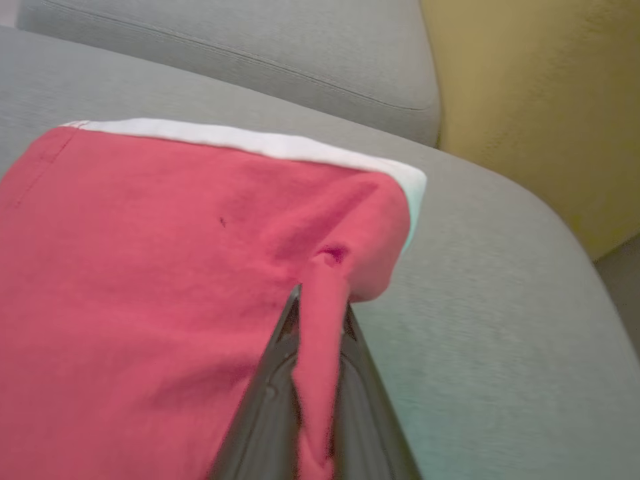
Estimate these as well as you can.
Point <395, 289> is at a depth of 0.18 metres.
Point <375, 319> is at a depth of 0.16 metres.
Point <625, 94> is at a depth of 0.32 metres.
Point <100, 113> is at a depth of 0.21 metres.
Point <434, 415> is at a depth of 0.14 metres.
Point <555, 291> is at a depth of 0.22 metres.
